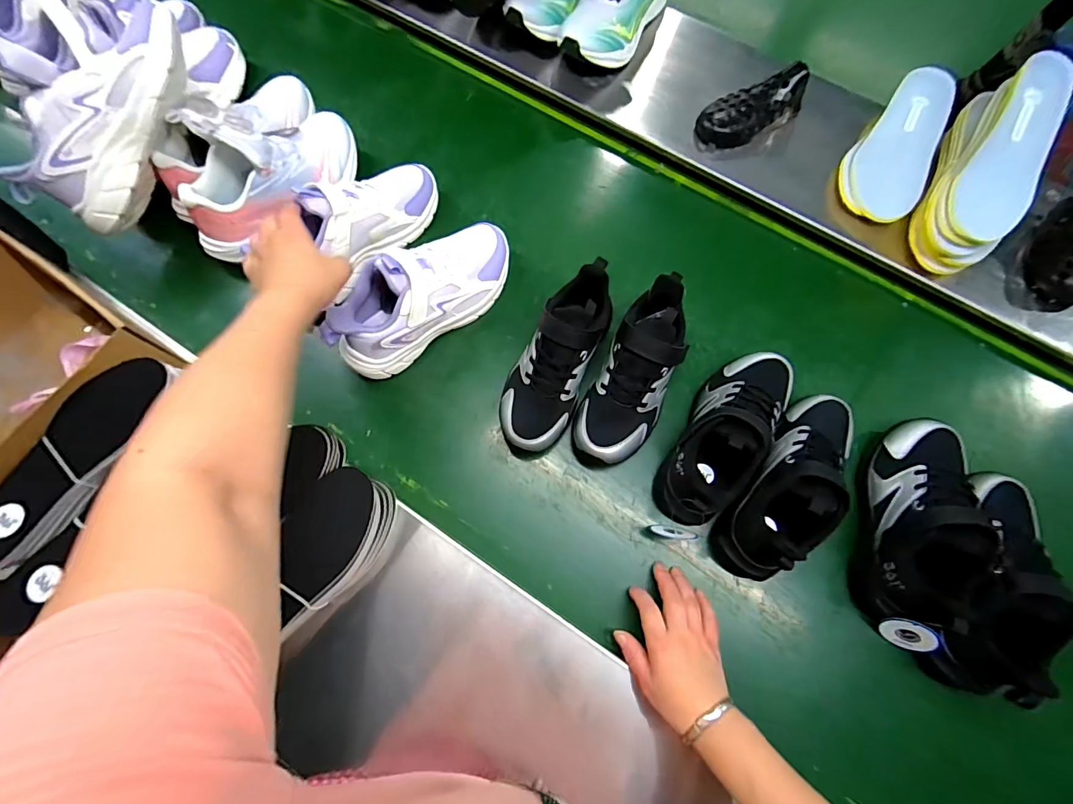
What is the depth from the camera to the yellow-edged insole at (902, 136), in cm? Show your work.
Edges: (955, 80), (853, 214)
True size parallel to the image plane ~ 22.3 cm
Apparent size = sqrt((955 - 853)**2 + (214 - 80)**2) = 168 px
Focal length ~ 450 px
Depth = focal length * true size / apparent size = 450 * 22.3 / 168 = 59.7 cm
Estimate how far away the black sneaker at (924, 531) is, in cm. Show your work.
Edges: (906, 421), (906, 639)
True size parallel to the image plane ~ 21.8 cm
Apparent size = 639 - 421 = 218 px
Depth = focal length * true size / apparent size = 450 * 21.8 / 218 = 45.0 cm
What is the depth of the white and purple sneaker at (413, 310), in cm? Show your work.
Edges: (330, 344), (498, 226)
True size parallel to the image plane ~ 23.1 cm
Apparent size = sqrt((498 - 330)**2 + (344 - 226)**2) = 205 px
Depth = focal length * true size / apparent size = 450 * 23.1 / 205 = 50.7 cm
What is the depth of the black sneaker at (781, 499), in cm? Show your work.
Edges: (846, 404), (738, 576)
True size parallel to the image plane ~ 20.6 cm
Apparent size = sqrt((846 - 738)**2 + (576 - 404)**2) = 203 px
Depth = focal length * true size / apparent size = 450 * 20.6 / 203 = 45.7 cm
